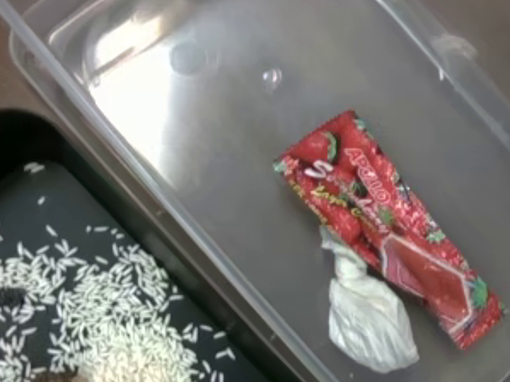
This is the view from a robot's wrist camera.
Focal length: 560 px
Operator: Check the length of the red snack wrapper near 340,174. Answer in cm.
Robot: Roughly 13.5 centimeters
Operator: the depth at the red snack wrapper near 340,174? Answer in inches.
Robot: Roughly 11.0 inches
